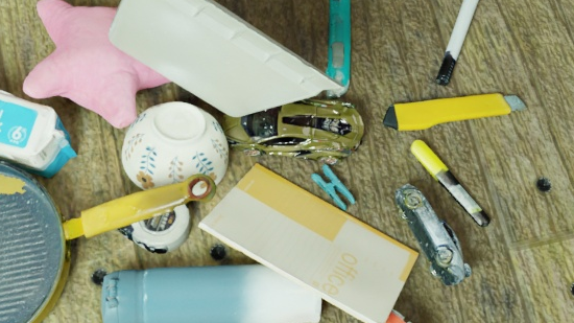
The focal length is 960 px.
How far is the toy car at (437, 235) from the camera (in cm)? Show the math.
Edge pixels: (407, 184), (459, 283)
Physical size ~ 12.0 cm
Size in pixels = sqrt((459 - 407)**2 + (283 - 184)**2) = 112 px
Distance = focal length * physical size / size in pixels = 960 * 12.0 / 112 = 102.9 cm
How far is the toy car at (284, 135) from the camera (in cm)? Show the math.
Edge pixels: (221, 118), (363, 136)
Physical size ~ 15.8 cm
Size in pixels = sqrt((363 - 221)**2 + (136 - 118)**2) = 143 px
Distance = focal length * physical size / size in pixels = 960 * 15.8 / 143 = 106.1 cm
